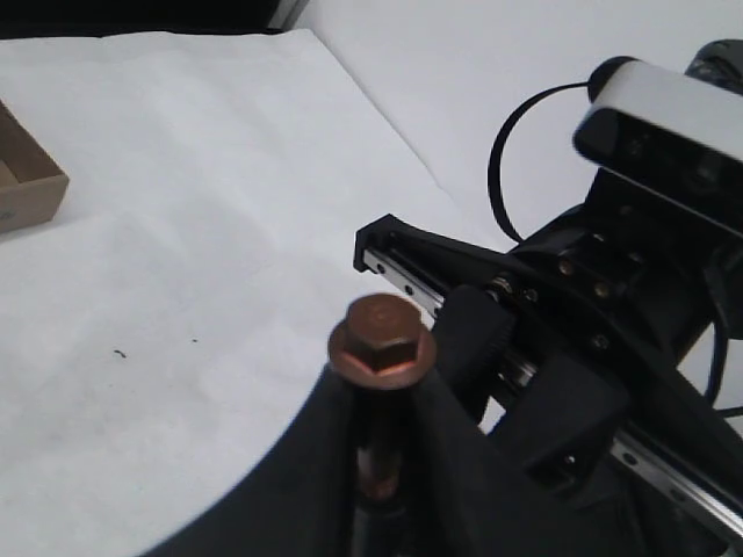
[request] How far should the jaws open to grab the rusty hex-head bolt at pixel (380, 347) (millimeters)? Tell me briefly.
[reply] Looks like 17 mm.
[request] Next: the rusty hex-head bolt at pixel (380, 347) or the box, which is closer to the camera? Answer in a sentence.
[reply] That's the rusty hex-head bolt.
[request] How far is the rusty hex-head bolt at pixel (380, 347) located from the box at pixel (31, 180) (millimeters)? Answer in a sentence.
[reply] That's roughly 394 mm.
